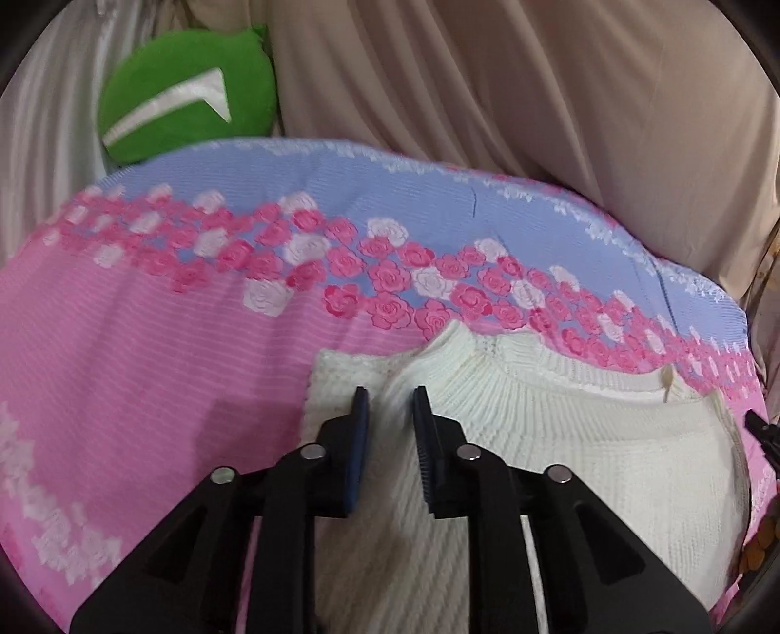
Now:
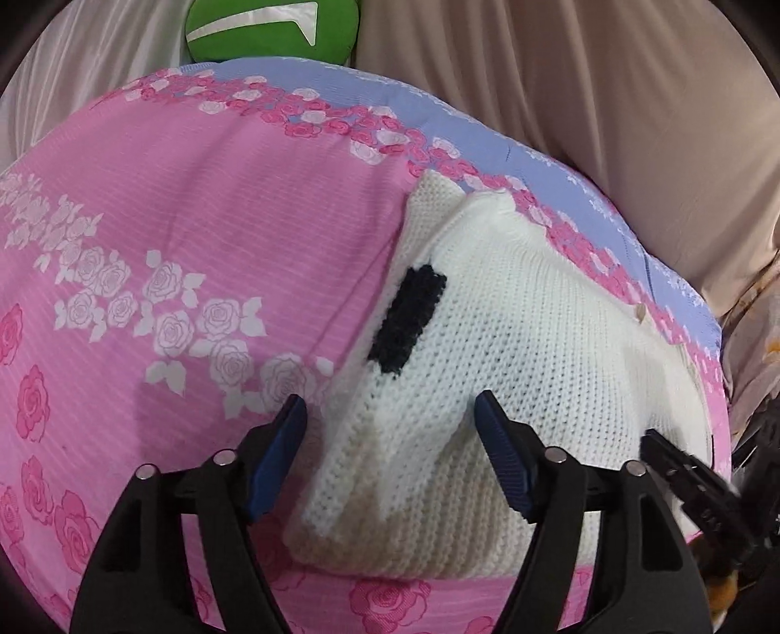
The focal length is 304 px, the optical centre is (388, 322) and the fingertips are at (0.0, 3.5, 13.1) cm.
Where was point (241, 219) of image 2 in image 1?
[129, 469]
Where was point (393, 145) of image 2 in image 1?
[306, 265]
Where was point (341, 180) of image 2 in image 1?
[229, 370]
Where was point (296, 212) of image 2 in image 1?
[176, 458]
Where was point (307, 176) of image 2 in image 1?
[190, 375]
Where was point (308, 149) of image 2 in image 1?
[194, 315]
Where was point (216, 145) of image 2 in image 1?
[104, 330]
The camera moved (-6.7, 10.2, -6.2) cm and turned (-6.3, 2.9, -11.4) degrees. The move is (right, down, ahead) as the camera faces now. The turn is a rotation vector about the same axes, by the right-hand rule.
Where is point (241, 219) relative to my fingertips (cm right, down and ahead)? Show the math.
In image 1: (129, 469)
Lens distortion: too large to triangulate
Estimated depth ≈ 16.9 cm
Right of the camera ≈ -9.3 cm
Down from the camera ≈ -6.5 cm
From the fingertips = (right, down, depth) − fingertips = (-9.3, -6.5, 16.9) − (0.0, 3.5, 13.1) = (-9.3, -10.0, 3.8) cm
Is that point where the fingertips would close? no
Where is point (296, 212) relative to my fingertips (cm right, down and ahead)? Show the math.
In image 1: (176, 458)
Lens distortion: too large to triangulate
Estimated depth ≈ 18.7 cm
Right of the camera ≈ -6.1 cm
Down from the camera ≈ -7.3 cm
From the fingertips = (right, down, depth) − fingertips = (-6.1, -7.3, 18.7) − (0.0, 3.5, 13.1) = (-6.1, -10.8, 5.6) cm
Is that point where the fingertips would close? no
